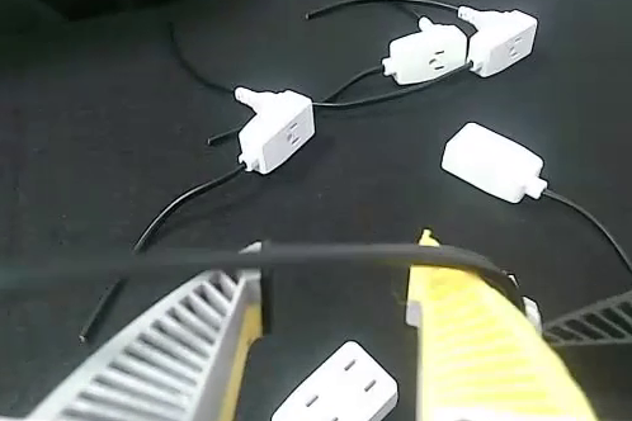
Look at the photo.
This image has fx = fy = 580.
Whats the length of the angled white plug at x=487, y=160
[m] 0.057 m
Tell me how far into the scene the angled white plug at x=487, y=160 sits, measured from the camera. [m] 0.314 m
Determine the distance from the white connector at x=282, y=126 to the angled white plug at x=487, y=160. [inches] 4.5 in
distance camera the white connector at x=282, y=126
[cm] 32.7 cm
